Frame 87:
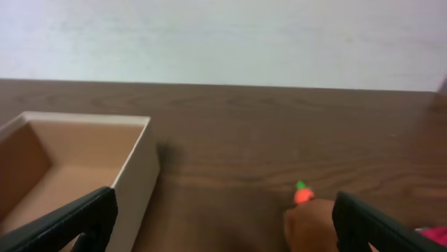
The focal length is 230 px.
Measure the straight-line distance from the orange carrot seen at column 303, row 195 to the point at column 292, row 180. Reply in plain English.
The distance from the orange carrot seen at column 303, row 195 to the point at column 292, row 180 is 0.078 m.
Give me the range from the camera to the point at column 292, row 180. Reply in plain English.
The point at column 292, row 180 sits 0.353 m from the camera.
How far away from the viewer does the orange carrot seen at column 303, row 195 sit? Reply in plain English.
From the look of it, the orange carrot seen at column 303, row 195 is 0.276 m from the camera.
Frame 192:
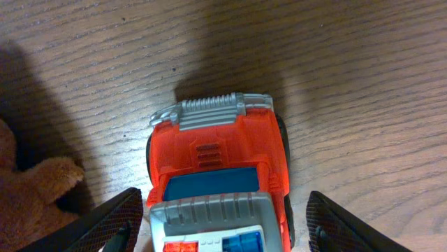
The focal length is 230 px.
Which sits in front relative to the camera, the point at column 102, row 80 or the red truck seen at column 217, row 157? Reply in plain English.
Measured from the camera, the closer of the point at column 102, row 80 and the red truck seen at column 217, row 157 is the red truck seen at column 217, row 157.
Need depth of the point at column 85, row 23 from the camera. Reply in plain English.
The depth of the point at column 85, row 23 is 0.110 m.
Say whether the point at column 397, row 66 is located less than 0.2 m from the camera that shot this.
Yes.
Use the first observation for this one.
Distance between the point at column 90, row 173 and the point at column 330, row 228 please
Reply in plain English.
The point at column 90, row 173 and the point at column 330, row 228 are 0.344 m apart.
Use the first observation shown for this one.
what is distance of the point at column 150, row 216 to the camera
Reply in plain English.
Looking through the camera, the point at column 150, row 216 is about 0.300 m away.
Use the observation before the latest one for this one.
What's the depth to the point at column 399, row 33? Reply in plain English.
The point at column 399, row 33 sits 0.524 m from the camera.
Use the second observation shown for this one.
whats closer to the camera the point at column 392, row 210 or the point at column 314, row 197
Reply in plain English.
Looking at the point at column 392, row 210 and the point at column 314, row 197, what sits nearer the lens is the point at column 314, row 197.
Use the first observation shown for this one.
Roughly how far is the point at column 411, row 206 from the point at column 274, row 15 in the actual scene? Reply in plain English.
distance from the point at column 411, row 206 to the point at column 274, row 15 is roughly 0.437 m
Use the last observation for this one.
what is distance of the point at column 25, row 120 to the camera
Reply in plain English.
Looking through the camera, the point at column 25, row 120 is about 0.130 m away.
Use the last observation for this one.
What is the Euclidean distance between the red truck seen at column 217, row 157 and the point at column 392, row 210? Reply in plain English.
The direct distance between the red truck seen at column 217, row 157 and the point at column 392, row 210 works out to 0.126 m.
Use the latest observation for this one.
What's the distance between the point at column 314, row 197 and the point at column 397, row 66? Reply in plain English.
The 3D distance between the point at column 314, row 197 and the point at column 397, row 66 comes to 0.078 m.
